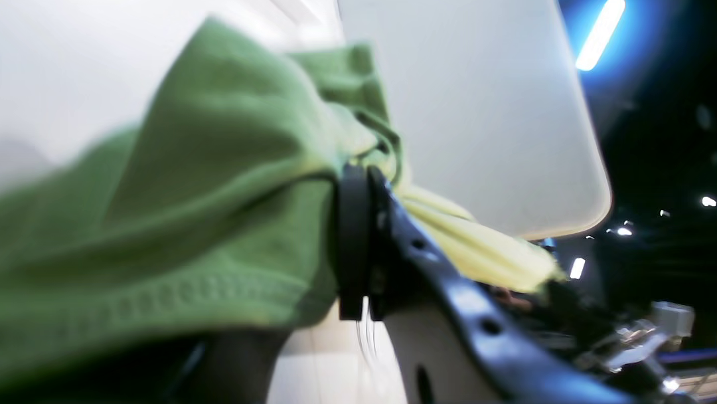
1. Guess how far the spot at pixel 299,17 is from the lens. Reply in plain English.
Around 658 mm.
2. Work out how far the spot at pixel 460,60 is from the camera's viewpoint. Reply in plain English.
Estimated at 828 mm.
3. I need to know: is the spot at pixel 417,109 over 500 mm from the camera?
Yes.
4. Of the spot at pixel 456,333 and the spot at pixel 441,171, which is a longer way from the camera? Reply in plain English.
That's the spot at pixel 441,171.
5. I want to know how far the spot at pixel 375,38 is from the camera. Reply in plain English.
I'd say 908 mm.
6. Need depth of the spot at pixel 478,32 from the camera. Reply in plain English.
Roughly 818 mm from the viewpoint.
